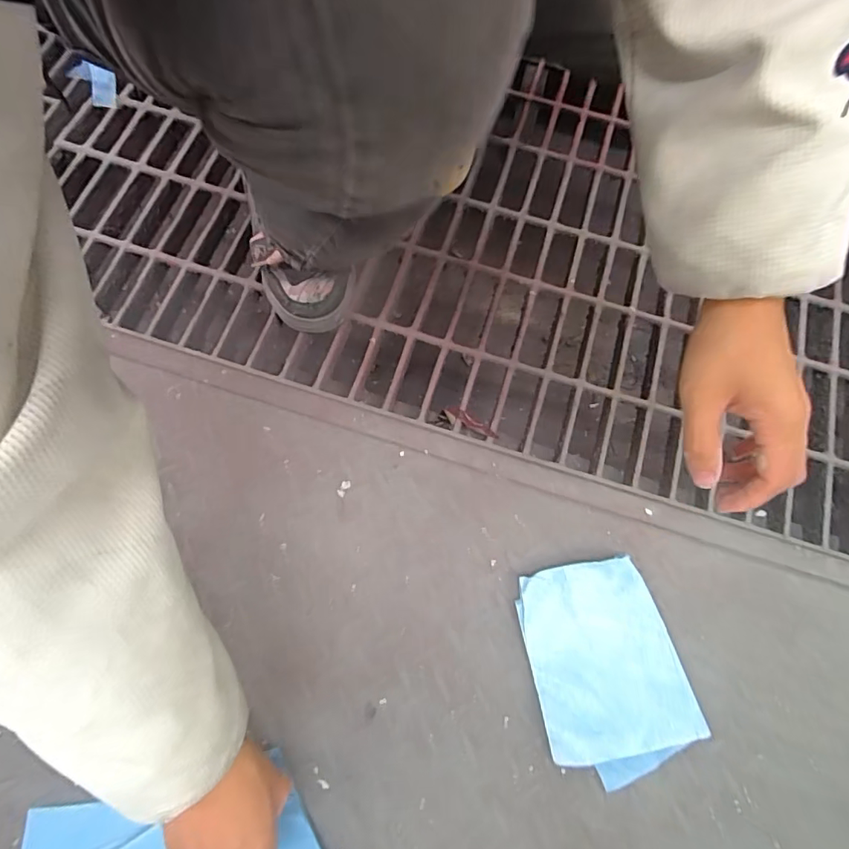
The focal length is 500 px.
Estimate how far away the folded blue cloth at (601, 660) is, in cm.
46.4
